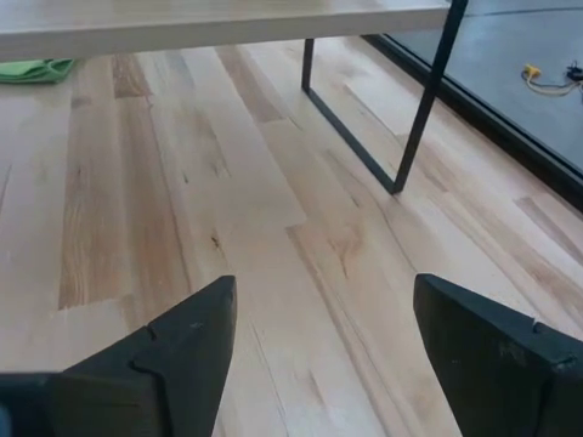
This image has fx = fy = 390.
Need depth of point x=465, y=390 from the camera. 8.2 centimetres.
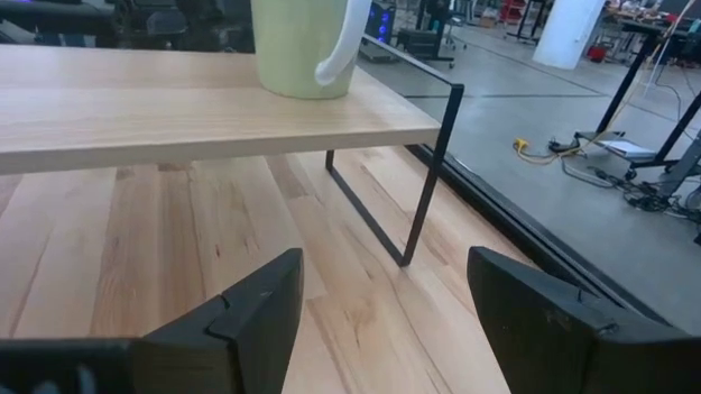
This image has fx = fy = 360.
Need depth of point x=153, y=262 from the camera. 31.6 centimetres.
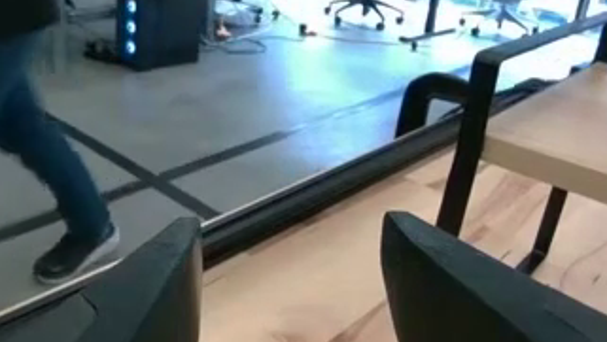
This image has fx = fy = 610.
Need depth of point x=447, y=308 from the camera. 8.4 centimetres.
